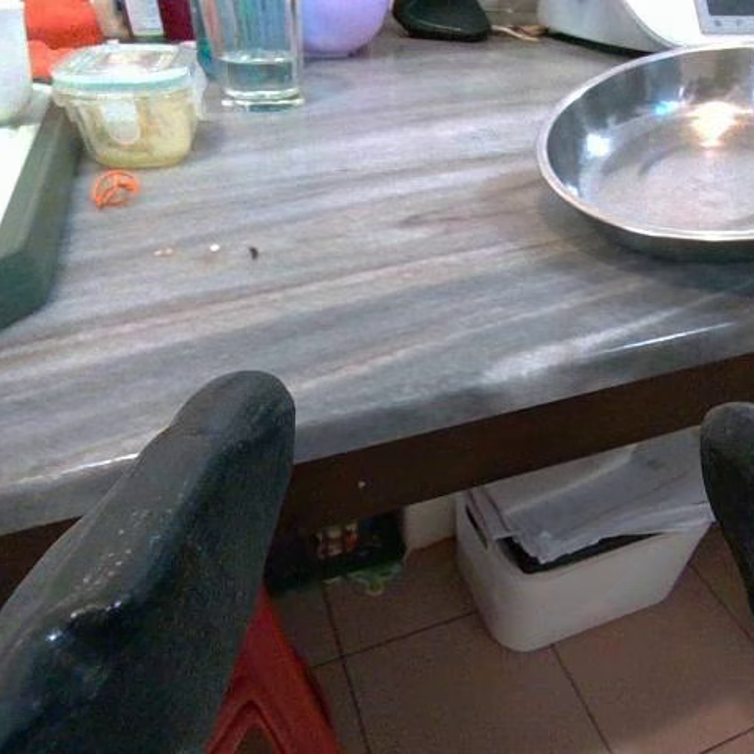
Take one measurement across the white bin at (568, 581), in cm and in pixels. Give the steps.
Physical span ~ 30.5 cm
Opposite edges: (461, 569), (667, 593)
Span in the image = sqrt((667 - 461)**2 + (593 - 569)**2) = 207 px
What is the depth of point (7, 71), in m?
0.313
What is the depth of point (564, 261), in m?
0.262
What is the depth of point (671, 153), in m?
0.321
